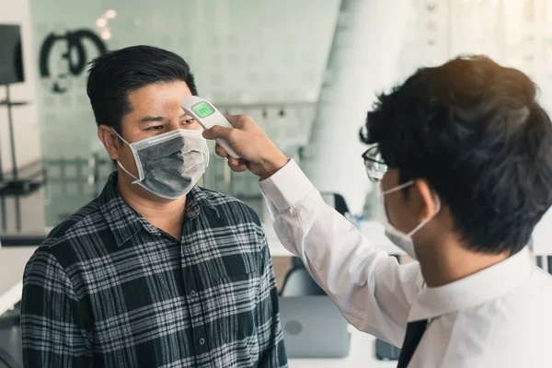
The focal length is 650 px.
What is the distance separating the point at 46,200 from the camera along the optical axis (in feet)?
15.5

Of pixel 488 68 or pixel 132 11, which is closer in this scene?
pixel 488 68

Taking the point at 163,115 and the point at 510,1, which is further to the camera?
the point at 510,1

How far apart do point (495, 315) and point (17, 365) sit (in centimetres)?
200

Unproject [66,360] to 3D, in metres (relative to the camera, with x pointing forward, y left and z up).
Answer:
(1.27, 0.41, -0.34)

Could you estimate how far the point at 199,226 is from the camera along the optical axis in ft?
4.67

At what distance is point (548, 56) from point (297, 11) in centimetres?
161

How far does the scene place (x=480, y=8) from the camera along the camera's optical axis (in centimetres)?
413

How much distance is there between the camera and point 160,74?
1.43 metres

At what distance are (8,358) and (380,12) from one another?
3089mm

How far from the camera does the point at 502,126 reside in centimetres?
89

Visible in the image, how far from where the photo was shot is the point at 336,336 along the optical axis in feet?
7.81

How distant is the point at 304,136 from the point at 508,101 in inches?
139

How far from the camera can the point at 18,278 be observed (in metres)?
2.12

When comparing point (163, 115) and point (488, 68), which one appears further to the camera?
point (163, 115)

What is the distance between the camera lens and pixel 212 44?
434 centimetres

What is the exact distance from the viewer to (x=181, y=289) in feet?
4.44

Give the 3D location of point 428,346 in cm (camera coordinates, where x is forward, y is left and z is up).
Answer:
(98, -23, -24)

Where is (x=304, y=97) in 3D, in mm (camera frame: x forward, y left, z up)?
(4375, -194, 576)

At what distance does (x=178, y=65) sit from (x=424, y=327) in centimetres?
80

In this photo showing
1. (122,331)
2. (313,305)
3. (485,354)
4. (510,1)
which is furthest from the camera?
(510,1)

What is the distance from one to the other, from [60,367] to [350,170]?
3268 millimetres

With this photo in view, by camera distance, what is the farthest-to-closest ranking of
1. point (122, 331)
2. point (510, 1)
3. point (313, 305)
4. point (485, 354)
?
point (510, 1)
point (313, 305)
point (122, 331)
point (485, 354)
